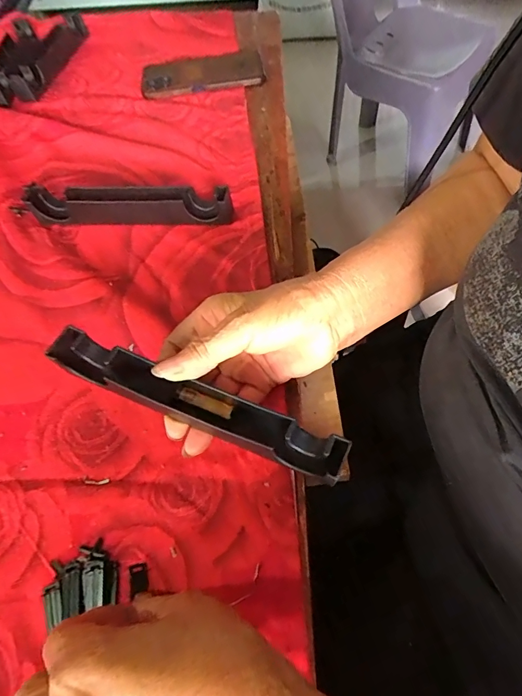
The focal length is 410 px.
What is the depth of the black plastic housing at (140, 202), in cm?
41.9
